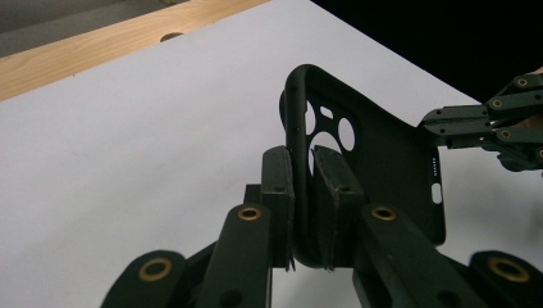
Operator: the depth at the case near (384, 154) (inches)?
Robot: About 7.3 inches
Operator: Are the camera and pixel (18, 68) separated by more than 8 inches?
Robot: Yes
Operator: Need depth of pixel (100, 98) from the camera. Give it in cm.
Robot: About 29.7 centimeters
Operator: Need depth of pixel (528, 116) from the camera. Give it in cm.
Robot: About 19.1 centimeters
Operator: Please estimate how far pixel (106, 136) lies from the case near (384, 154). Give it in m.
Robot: About 0.254 meters
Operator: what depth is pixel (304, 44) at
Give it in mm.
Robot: About 421 millimeters
